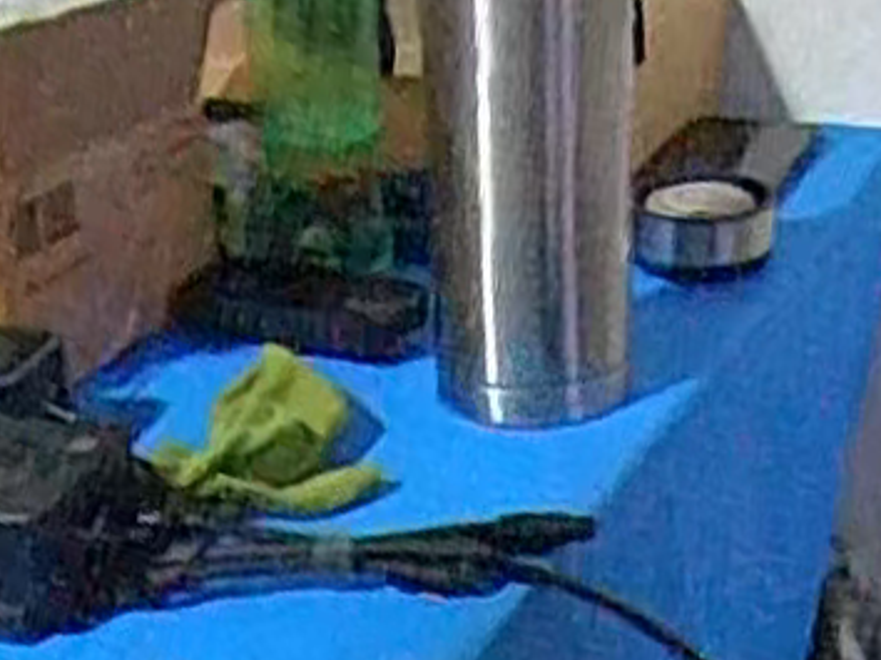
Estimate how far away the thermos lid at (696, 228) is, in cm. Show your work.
Opposite edges: (634, 228), (775, 228)
Actual size ~ 6.9 cm
Size in pixels = 775 - 634 = 141 px
Focal length ~ 1780 px
Depth = focal length * actual size / size in pixels = 1780 * 6.9 / 141 = 87.1 cm
